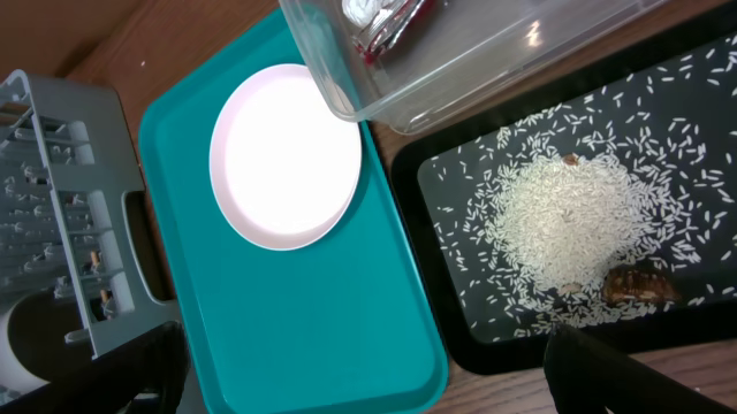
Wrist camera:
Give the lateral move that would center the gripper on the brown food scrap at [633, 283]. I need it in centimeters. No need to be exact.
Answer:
Estimate: 19 cm right.
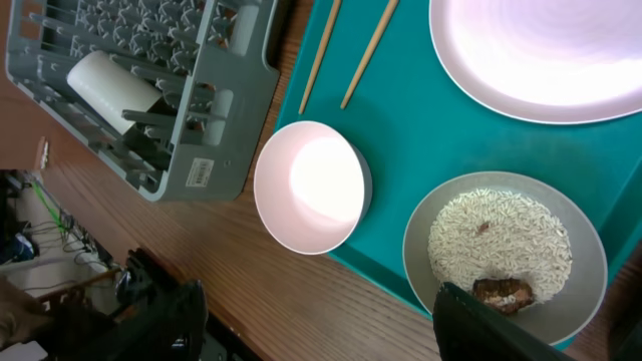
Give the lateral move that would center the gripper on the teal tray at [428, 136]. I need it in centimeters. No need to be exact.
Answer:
Estimate: 9 cm right.
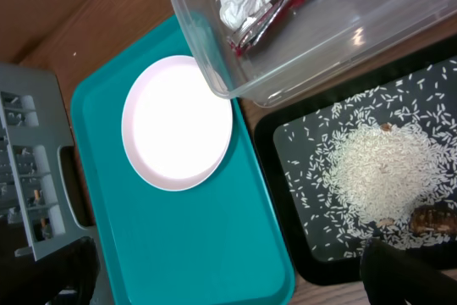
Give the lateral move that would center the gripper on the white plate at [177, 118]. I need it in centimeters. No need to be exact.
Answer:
Estimate: 8 cm left.
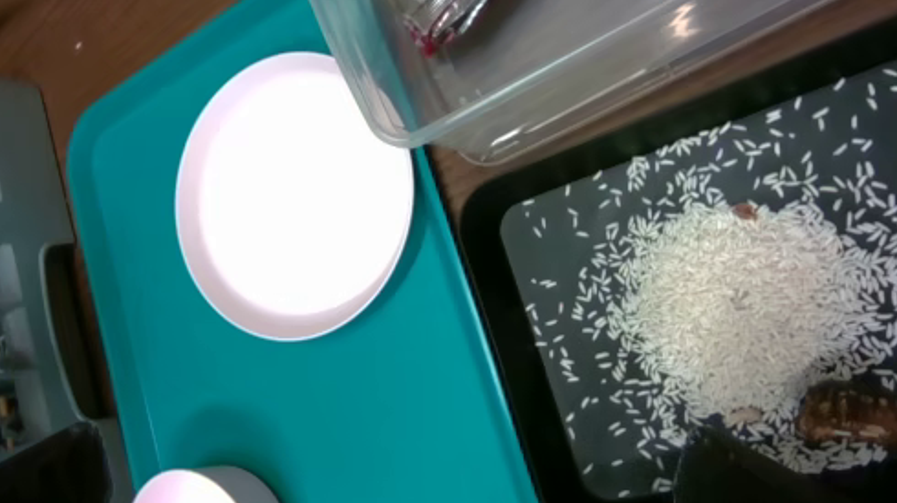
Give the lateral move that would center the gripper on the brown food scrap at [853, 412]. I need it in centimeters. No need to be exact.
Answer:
Estimate: 20 cm right.
